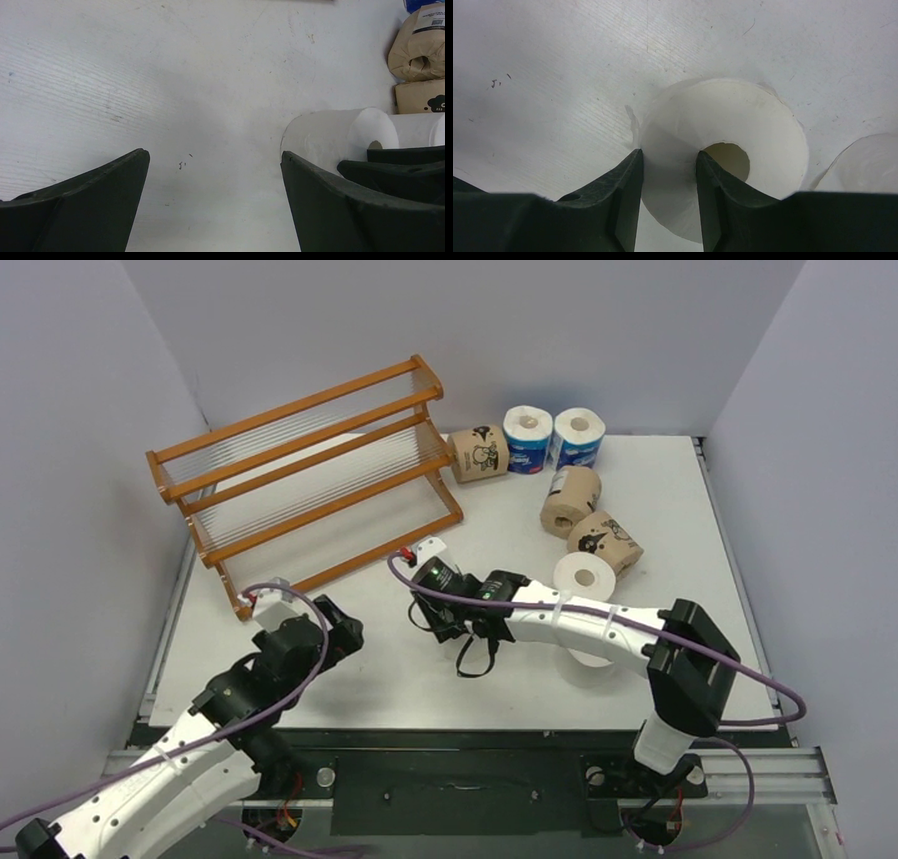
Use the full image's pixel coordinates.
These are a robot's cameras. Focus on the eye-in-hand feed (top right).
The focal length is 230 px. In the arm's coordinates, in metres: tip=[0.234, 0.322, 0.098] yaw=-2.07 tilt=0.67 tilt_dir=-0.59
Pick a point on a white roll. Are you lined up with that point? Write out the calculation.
White roll: pixel (747, 120)
Spot straight below the gripper: (669, 153)
Offset right in the image ≈ 0.046 m
Offset up in the image ≈ 0.024 m
Image right, in the arm's axes = (cos(yaw), sin(yaw)) = (cos(-2.07), sin(-2.07)) = (-0.479, -0.878)
Image up, in the arm's axes = (-sin(yaw), cos(yaw)) = (0.878, -0.479)
Move = offset right * image right + offset up * image up = 0.046 * (-0.479, -0.878) + 0.024 * (0.878, -0.479) = (-0.001, -0.052) m
Target = tip + move = (0.234, 0.322) + (-0.001, -0.052) = (0.233, 0.270) m
Distance to move = sqrt((-0.001)^2 + (-0.052)^2) = 0.052 m
Lined up (within 0.02 m)? 0.052 >= 0.02, so no
